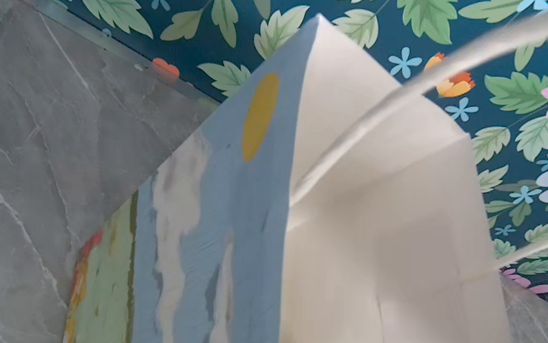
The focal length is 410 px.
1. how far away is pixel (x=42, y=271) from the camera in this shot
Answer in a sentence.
The distance between the camera and pixel (x=42, y=271) comes out to 31.4 centimeters.
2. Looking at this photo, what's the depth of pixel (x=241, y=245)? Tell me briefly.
The camera depth at pixel (x=241, y=245) is 11.7 centimeters.
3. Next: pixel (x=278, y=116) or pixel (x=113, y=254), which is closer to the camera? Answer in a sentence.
Of pixel (x=278, y=116) and pixel (x=113, y=254), nearest the camera position is pixel (x=278, y=116).
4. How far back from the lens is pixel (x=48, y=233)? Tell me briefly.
The camera sees pixel (x=48, y=233) at a depth of 32.9 centimeters.
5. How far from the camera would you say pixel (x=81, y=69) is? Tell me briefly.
The distance between the lens and pixel (x=81, y=69) is 41.6 centimeters.
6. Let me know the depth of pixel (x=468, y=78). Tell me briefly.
The depth of pixel (x=468, y=78) is 45.5 centimeters.
